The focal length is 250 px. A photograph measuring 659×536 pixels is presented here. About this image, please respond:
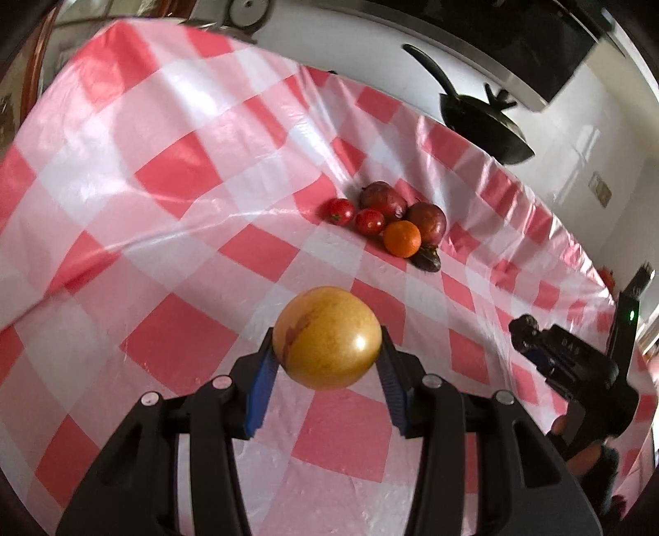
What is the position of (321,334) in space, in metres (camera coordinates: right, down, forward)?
(-0.003, 0.023, 0.092)

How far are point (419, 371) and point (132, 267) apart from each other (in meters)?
0.193

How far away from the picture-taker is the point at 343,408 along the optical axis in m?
0.140

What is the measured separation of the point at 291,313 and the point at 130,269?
0.138 m

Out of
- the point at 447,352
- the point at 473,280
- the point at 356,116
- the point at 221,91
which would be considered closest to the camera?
the point at 221,91

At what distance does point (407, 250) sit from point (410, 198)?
0.114m

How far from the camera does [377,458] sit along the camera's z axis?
12.0 centimetres

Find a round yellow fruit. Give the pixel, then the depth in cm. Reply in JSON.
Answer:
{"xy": [326, 337], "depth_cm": 9.2}

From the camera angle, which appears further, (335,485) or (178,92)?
(178,92)

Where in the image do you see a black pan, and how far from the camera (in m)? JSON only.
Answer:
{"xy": [482, 120], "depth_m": 0.422}

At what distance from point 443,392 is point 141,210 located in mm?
211

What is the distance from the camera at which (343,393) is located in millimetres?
149

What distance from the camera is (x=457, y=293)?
1.006 feet

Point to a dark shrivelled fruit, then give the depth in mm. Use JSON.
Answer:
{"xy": [428, 260], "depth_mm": 299}

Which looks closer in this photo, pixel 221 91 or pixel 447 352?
pixel 221 91

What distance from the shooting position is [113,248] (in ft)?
0.435

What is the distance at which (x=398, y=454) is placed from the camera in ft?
0.412

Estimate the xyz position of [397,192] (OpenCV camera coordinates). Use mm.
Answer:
(102, -115, 352)

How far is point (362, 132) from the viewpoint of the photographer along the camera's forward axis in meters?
0.325

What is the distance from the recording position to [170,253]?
0.561 ft
